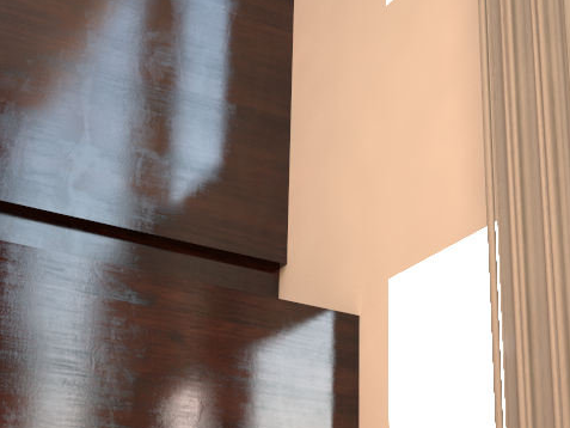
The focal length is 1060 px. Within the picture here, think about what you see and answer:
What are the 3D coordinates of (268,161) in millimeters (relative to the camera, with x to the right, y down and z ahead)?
(-79, -234, 4885)

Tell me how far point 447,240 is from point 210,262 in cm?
128

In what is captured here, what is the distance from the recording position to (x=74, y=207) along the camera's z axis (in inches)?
170

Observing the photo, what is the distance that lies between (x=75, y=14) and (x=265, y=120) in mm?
982

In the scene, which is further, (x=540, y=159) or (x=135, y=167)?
(x=135, y=167)

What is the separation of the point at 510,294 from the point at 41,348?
4.90 ft

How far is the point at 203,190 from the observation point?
15.3 ft

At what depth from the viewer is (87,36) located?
15.3 ft

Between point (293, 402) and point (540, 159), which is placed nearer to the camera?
point (540, 159)

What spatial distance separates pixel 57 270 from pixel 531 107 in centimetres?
161

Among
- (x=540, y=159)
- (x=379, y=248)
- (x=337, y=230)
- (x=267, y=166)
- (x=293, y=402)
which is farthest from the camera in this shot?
(x=267, y=166)

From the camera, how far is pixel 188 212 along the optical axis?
458 centimetres

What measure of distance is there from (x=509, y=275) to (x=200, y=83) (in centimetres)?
206

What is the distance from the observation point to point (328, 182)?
4565 millimetres

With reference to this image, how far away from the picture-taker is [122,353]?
3550mm

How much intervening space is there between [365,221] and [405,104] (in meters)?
0.47

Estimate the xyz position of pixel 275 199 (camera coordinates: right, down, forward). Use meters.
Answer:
(-0.05, -0.07, 4.83)

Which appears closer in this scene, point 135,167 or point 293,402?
point 293,402

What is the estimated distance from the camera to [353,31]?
15.3 ft

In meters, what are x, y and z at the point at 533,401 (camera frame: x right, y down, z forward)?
(0.69, 0.52, 3.00)

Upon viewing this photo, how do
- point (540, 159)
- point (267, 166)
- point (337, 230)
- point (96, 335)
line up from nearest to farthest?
1. point (540, 159)
2. point (96, 335)
3. point (337, 230)
4. point (267, 166)

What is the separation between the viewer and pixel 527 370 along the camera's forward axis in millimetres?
3022

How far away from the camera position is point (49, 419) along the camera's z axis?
3.34m
